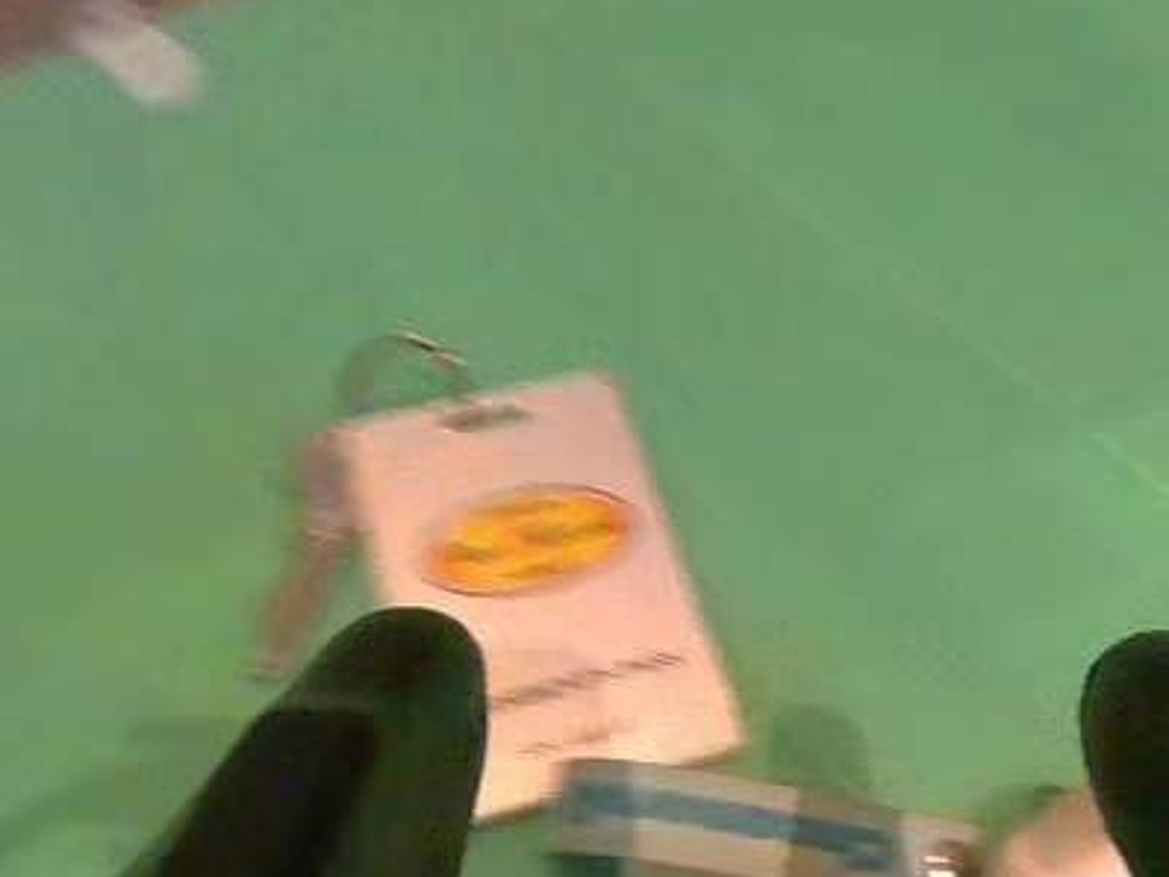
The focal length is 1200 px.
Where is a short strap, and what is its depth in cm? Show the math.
Location: (734, 834)
Edge pixels: (553, 813), (974, 864)
Apparent span = sqrt((974 - 553)^2 + (864 - 813)^2) = 424 px
Physical span: about 6.1 cm
Depth = focal length * physical span / apparent span = 1200 * 6.1 / 424 = 17.3 cm
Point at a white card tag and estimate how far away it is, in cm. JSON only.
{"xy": [537, 557], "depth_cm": 20.4}
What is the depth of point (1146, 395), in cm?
23.1
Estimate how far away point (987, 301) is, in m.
0.242
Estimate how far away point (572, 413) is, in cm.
22.0
